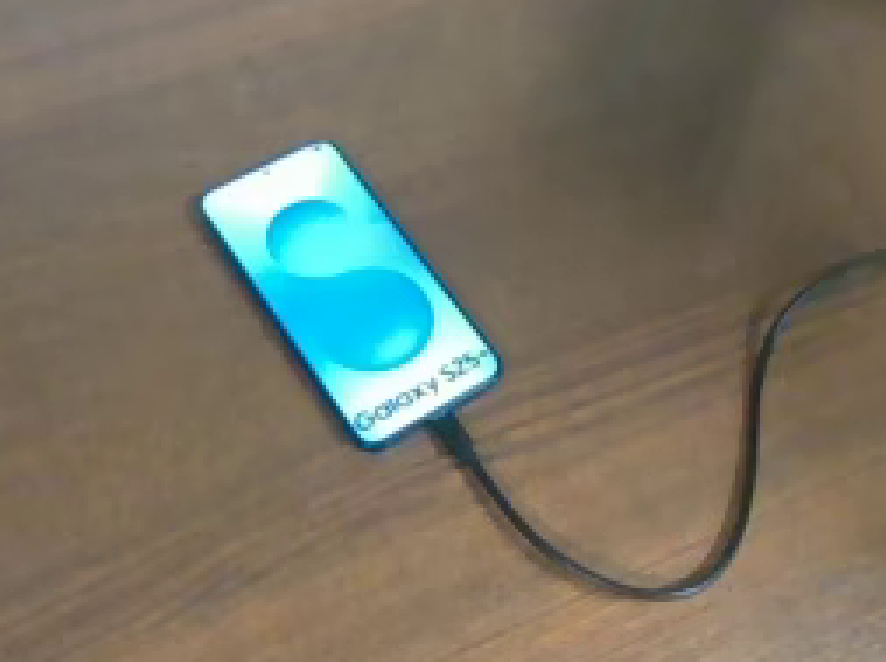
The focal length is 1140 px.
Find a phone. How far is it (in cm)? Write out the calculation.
Pixel: (383, 338)
Edge pixels: (286, 333), (413, 245)
Size in the image = √((413 - 286)² + (333 - 245)²) = 155 px
Physical size ≈ 7.4 cm
Distance from the camera = focal length · physical size / size in the image = 1140 · 7.4 / 155 = 54.4 cm
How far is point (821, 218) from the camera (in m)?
0.588
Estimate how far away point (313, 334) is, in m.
0.516
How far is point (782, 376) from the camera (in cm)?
54.0
